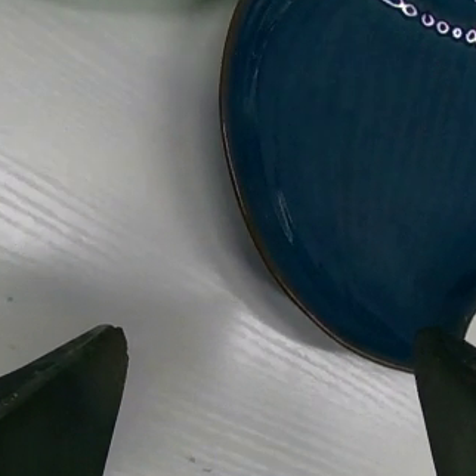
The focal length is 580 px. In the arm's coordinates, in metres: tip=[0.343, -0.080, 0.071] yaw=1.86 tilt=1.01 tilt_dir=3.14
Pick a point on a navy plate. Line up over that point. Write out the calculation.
Navy plate: at (408, 127)
Spot straight below the gripper: (207, 331)
Offset right in the image ≈ 0.069 m
Offset up in the image ≈ 0.073 m
Image right, in the arm's axes = (cos(yaw), sin(yaw)) = (cos(1.86), sin(1.86)) = (-0.285, 0.958)
Image up, in the arm's axes = (-sin(yaw), cos(yaw)) = (-0.958, -0.285)
Move = offset right × image right + offset up × image up = 0.069 × (-0.285, 0.958) + 0.073 × (-0.958, -0.285) = (-0.090, 0.045) m
Target = tip + move = (0.343, -0.080) + (-0.090, 0.045) = (0.253, -0.035) m
Distance to move = √((-0.090)² + 0.045²) = 0.101 m
Lined up already (within 0.02 m)? 0.101 ≥ 0.02, so no
